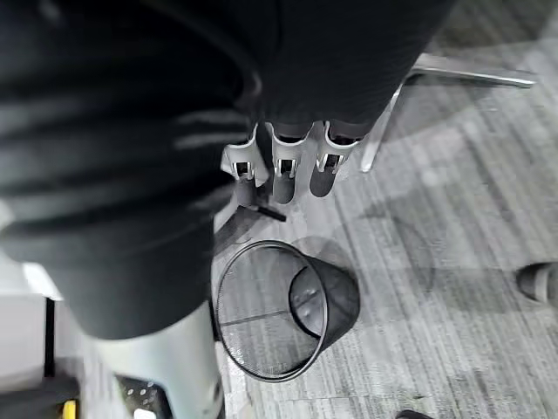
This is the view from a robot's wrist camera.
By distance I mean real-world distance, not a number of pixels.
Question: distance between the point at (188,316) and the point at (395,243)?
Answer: About 59.0 centimeters

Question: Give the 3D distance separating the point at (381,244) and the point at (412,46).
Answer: About 57.7 centimeters

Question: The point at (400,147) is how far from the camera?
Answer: About 59.6 centimeters

